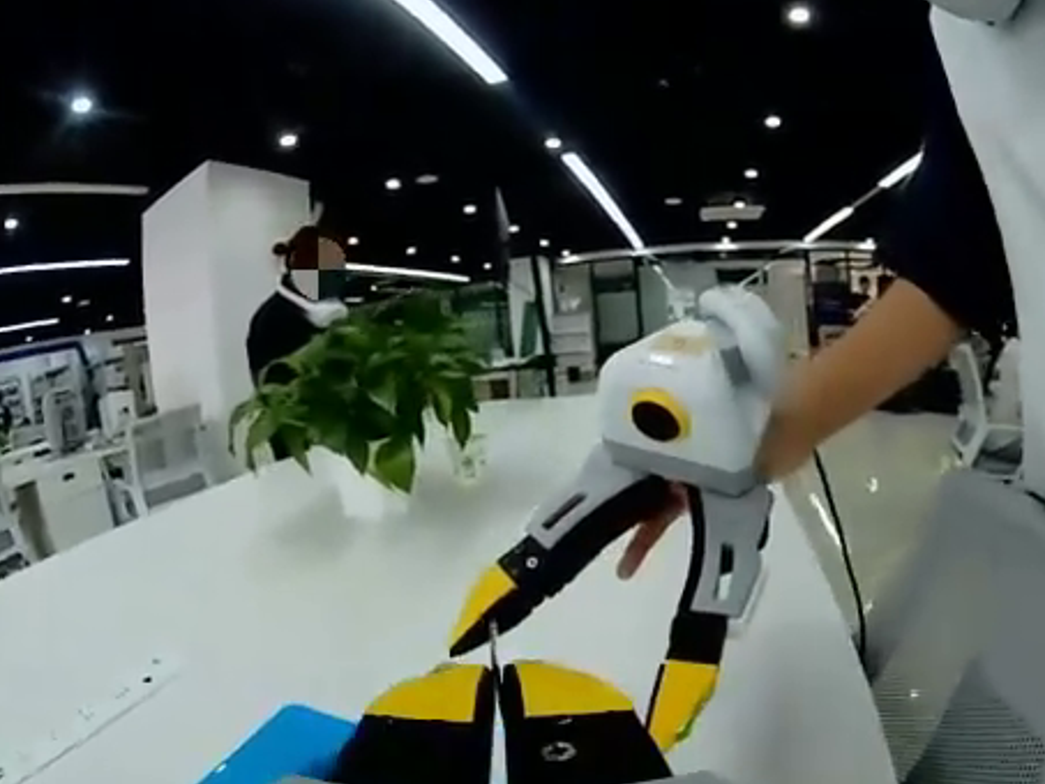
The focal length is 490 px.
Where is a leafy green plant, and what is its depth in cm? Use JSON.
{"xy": [400, 363], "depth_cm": 63.0}
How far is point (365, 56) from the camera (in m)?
2.148
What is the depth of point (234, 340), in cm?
282.1
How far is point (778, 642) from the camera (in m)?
0.324
